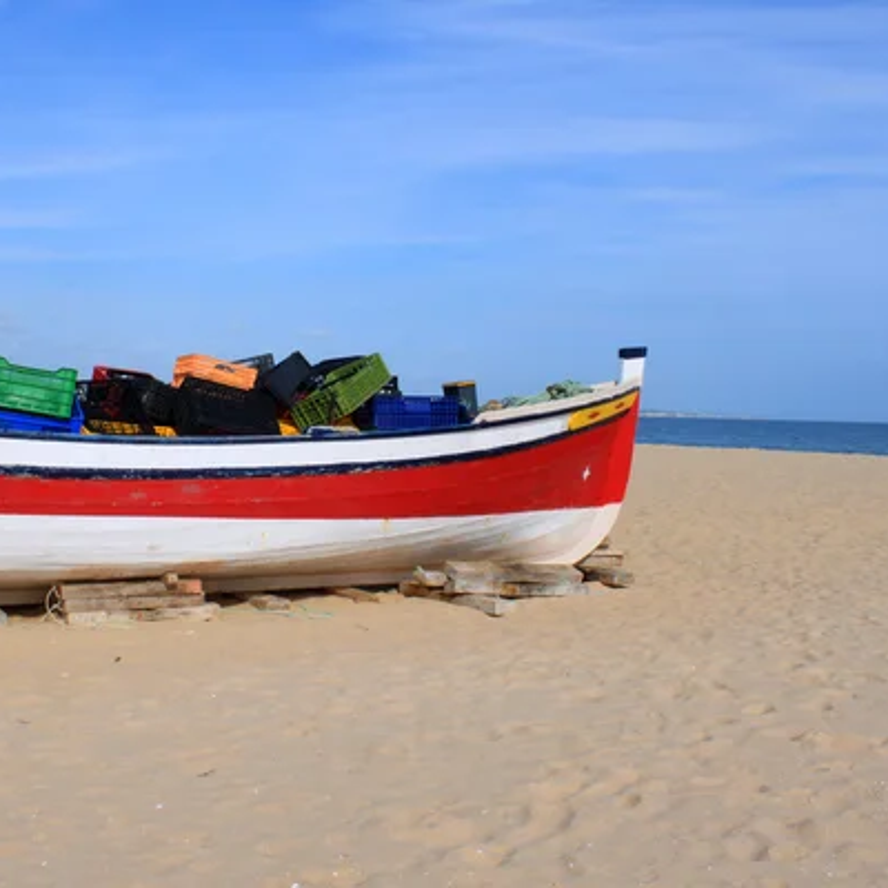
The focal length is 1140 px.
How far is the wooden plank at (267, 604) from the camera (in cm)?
934.4
